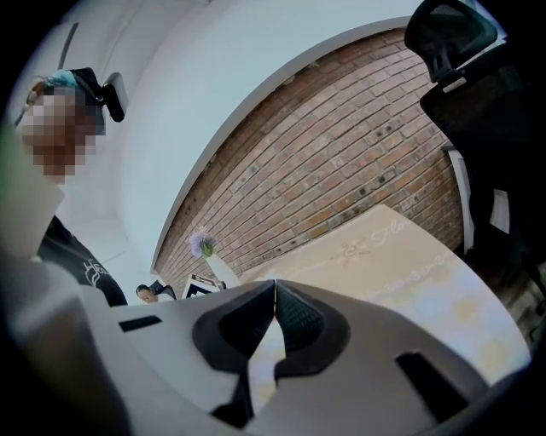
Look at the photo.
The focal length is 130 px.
Input: For this image, determine the depth of the spot at pixel (326, 174). Answer in centimetres. Roughly is fine.
Output: Approximately 57 cm.
Input: Find the distance between the spot at pixel (287, 250) and the camera. Answer in centimetres. Roughly is fine.
Output: 78 cm or so.
Input: What is the distance between the camera and the spot at pixel (180, 212)? Answer in centimetres. Roughly is fine.
Output: 105 cm, roughly.
Input: Tell me the distance from the viewpoint to the spot at pixel (300, 138). Answer in centimetres. Roughly is fine.
Output: Maybe 56 cm.
Input: I want the one farther from the camera, the spot at pixel (177, 185) or the spot at pixel (221, 276).
Output: Looks like the spot at pixel (177, 185).
Input: I'd like the distance from the camera to the spot at pixel (163, 164). Answer in centimetres. Roughly is fine.
Output: Around 75 cm.
